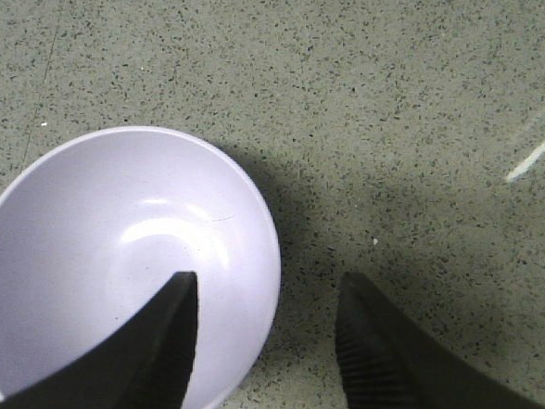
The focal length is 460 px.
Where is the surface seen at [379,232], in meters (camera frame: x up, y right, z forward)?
(-0.015, 0.059, 0.257)

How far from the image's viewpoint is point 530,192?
261 millimetres

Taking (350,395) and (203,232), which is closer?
(350,395)

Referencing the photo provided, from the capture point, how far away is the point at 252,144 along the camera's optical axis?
0.898 feet

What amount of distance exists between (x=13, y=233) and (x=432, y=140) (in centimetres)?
22.7

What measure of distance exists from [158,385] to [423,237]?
0.666 ft

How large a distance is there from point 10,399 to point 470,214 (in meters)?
0.24

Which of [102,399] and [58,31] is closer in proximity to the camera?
[102,399]

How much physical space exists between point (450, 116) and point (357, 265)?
0.11m

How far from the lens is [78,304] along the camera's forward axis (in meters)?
0.23

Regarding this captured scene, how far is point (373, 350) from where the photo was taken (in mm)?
89

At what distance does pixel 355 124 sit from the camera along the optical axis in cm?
27.7

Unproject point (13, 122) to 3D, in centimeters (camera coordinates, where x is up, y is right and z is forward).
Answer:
(5.1, -16.0, 28.5)

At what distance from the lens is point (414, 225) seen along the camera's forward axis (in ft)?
0.84

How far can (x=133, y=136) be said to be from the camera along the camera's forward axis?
0.712 feet

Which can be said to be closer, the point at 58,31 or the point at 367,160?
the point at 367,160

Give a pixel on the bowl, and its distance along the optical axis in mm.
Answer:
(114, 262), 245 mm

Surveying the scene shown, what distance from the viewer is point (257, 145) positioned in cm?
27.3
